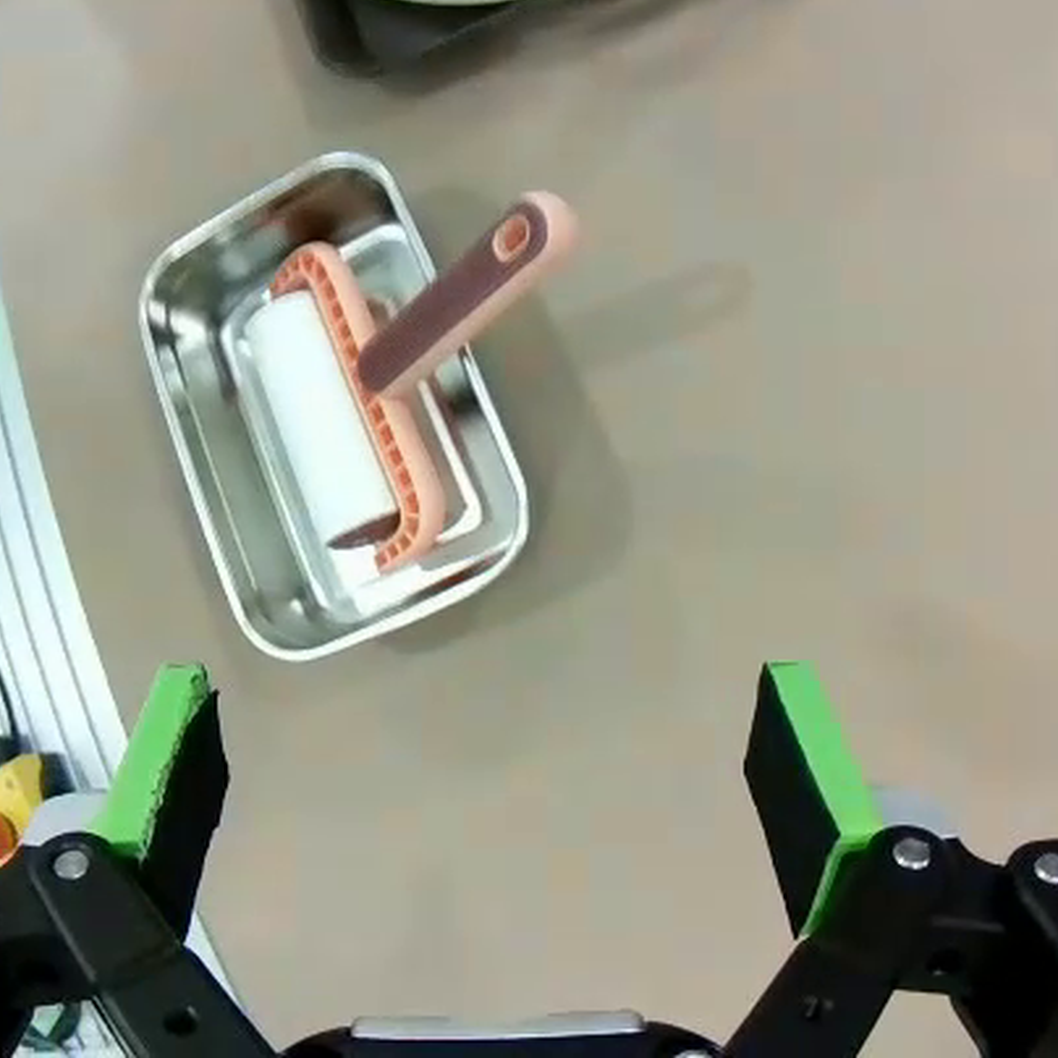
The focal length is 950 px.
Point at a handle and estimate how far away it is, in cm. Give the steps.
Position in the image: (509, 260)
Edge pixels: (445, 272), (489, 320)
Size in pixels = sqrt((489 - 445)**2 + (320 - 272)**2) = 65 px
Real size ~ 2.2 cm
Depth = focal length * real size / size in pixels = 950 * 2.2 / 65 = 32.2 cm
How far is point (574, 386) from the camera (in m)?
0.390
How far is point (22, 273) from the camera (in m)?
0.481
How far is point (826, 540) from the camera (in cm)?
35.6
